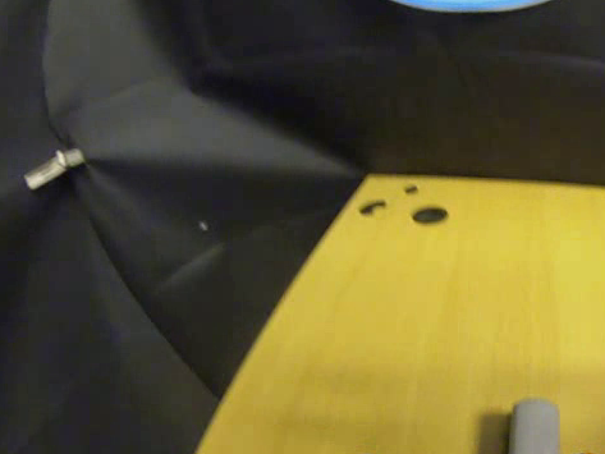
Taking depth into account, the yellow desktop located at (479, 297) and point (531, 257) are 10.3 centimetres apart.
Seen from the camera, of point (531, 257) and point (179, 183) the further one is point (179, 183).
The difference in camera distance, point (250, 96) minus the yellow desktop located at (479, 297), is 24.6 centimetres.
Measured from the camera, the closer of point (457, 381) and point (438, 67) is point (457, 381).
Measured from the camera, point (458, 414) is 27.7 centimetres away.
Point (205, 203) is at a depth of 66.3 centimetres.
